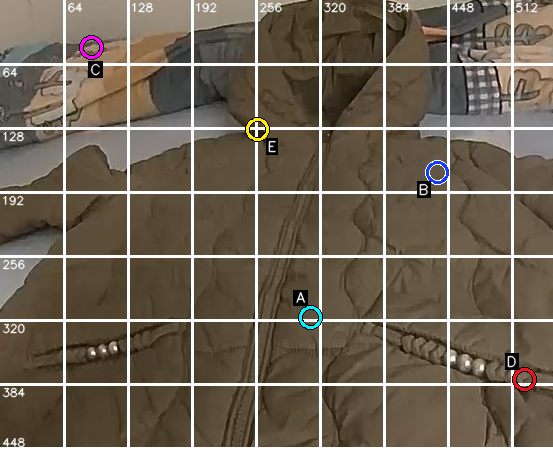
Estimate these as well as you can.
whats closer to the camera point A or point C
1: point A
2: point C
1: point A
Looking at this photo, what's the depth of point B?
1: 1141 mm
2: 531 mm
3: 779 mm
2: 531 mm
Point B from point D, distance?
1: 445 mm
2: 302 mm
2: 302 mm
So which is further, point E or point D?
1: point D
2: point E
2: point E
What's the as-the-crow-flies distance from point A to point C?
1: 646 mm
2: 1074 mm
2: 1074 mm
